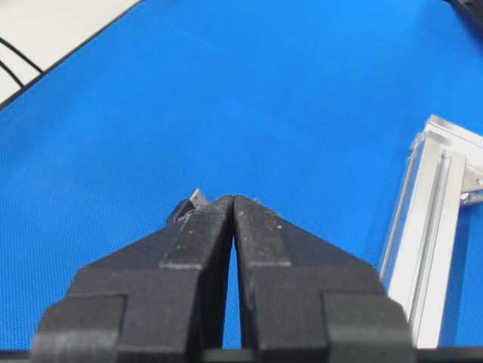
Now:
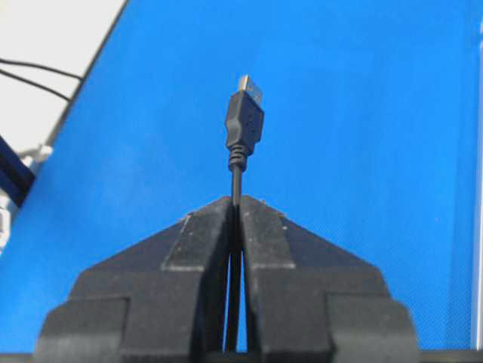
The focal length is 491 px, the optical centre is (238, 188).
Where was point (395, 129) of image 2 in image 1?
[314, 206]
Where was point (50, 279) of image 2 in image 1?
out of view
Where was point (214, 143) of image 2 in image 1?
[148, 166]
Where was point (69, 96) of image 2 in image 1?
[25, 84]
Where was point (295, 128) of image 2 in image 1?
[226, 177]
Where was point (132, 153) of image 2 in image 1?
[66, 150]
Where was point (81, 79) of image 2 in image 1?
[41, 72]
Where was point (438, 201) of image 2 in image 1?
hidden
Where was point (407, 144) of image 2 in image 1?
[321, 222]
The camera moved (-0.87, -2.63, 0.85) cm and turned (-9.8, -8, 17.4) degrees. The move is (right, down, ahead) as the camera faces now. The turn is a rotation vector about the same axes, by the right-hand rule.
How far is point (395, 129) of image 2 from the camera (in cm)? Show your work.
In image 1: (314, 206)
Lens distortion: small
With the camera's turn undone = (314, 206) rotated by (9.8, 8, -17.4) degrees = (376, 87)
Shift in y = 87 - 129 = -42 px
Pixels from centre = 87 - 188 = -101 px
Depth = (focal length * move down - pixels from centre * move ahead) / shift = (491 * (-2.63) - (-101) * 0.85) / (-42) = (-1291.33 - (-85.85)) / (-42) = -1205.48 / (-42) = 28.7 cm
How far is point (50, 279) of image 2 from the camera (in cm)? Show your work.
In image 1: out of view, so can't triangulate
Depth by eye ~ 25.1 cm
